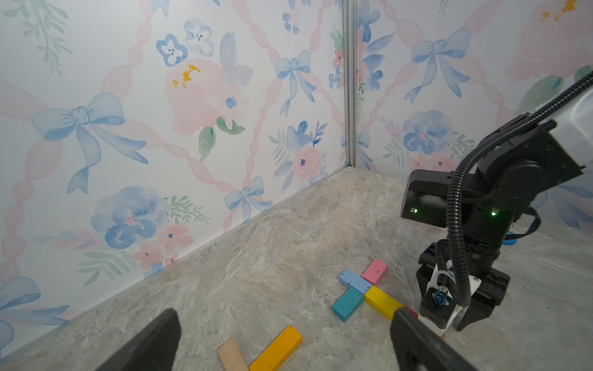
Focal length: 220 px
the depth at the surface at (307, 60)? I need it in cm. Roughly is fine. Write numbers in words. seventy-five centimetres
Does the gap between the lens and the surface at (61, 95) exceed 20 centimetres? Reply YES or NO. YES
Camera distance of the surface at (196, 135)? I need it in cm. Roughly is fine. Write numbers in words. fifty-eight centimetres
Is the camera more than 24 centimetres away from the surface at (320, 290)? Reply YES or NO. YES
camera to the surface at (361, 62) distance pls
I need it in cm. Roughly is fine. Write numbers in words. eighty-three centimetres
